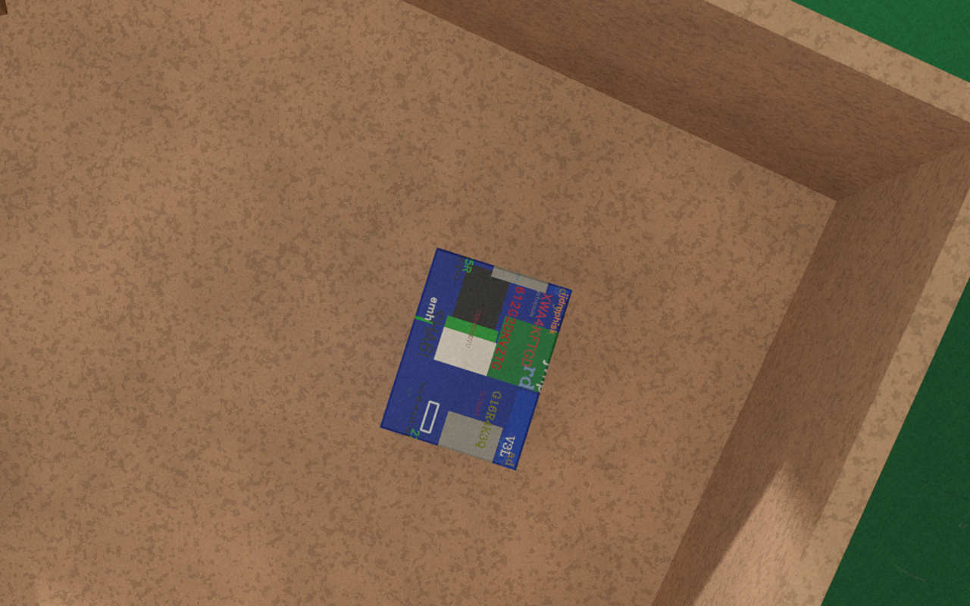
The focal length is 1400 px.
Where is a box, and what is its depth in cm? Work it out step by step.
Position in the image: (476, 358)
Endpoints: (447, 449), (504, 269)
Size in pixels = √((504 − 447)² + (449 − 269)²) = 189 px
Real size ≈ 6.5 cm
Distance = focal length × real size / size in pixels = 1400 × 6.5 / 189 = 48.1 cm
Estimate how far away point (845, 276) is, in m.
0.47
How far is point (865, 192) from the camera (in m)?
0.50
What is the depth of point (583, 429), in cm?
53.7
